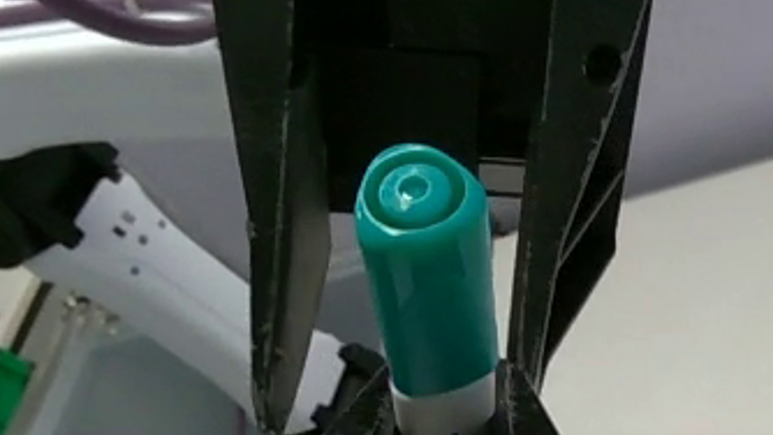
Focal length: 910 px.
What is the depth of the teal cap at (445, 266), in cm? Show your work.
Real size ≈ 1.2 cm
Edge pixels: (370, 276), (489, 261)
Apparent size = √((489 − 370)² + (276 − 261)²) = 120 px
Depth = focal length × real size / apparent size = 910 × 1.2 / 120 = 9.1 cm
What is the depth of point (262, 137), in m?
0.193
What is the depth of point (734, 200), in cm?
75.5
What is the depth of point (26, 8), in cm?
39.3
